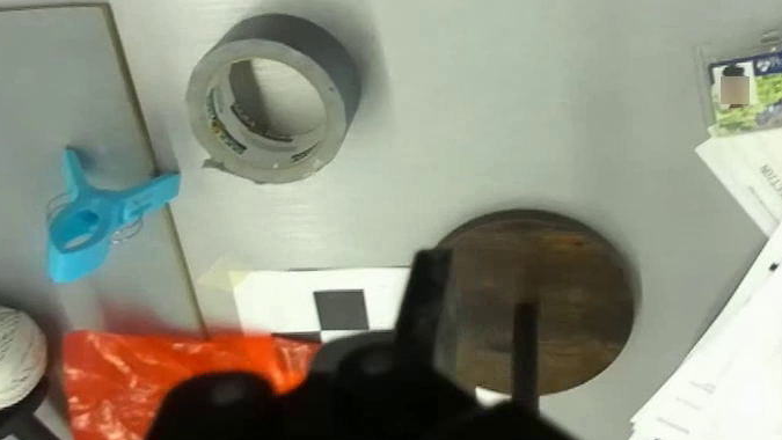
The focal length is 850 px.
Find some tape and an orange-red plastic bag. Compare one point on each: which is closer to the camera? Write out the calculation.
Tape: pixel (257, 151), depth ≈ 57.2 cm
Orange-red plastic bag: pixel (123, 367), depth ≈ 66.2 cm
Comparison: 57.2 < 66.2
Closer to the camera: tape
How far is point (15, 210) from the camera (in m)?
0.633
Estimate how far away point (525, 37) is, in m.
0.562
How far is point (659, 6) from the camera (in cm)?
54.9
